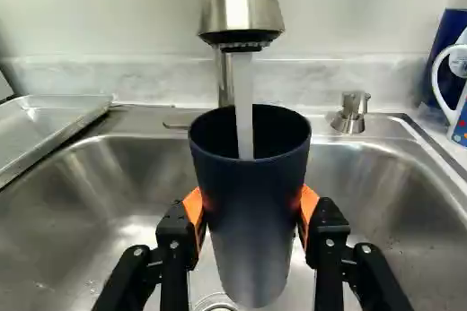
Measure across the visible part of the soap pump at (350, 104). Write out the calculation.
Real size ≈ 6.6 cm
Edge pixels: (346, 132), (353, 90)
Size in the image = √((353 - 346)² + (132 - 90)²) = 43 px
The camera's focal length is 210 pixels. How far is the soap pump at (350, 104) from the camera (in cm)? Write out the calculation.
Depth = focal length · real size / size in the image = 210 · 6.6 / 43 = 32.2 cm
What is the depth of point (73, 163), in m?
0.349
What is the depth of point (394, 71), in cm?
38.2
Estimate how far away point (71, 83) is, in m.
0.458
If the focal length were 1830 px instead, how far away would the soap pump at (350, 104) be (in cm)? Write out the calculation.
Depth = focal length · real size / size in the image = 1830 · 6.6 / 43 = 280.9 cm
